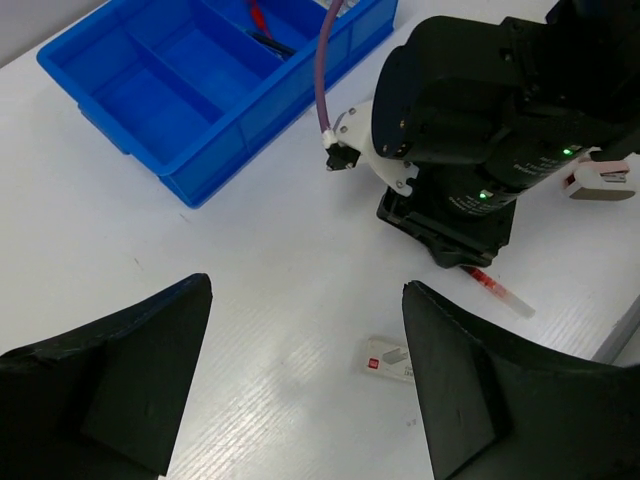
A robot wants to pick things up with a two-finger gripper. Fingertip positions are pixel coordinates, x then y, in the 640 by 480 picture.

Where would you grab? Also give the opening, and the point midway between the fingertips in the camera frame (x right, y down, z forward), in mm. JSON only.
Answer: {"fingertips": [[379, 388], [390, 332]], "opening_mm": 51, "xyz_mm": [60, 106, 360]}

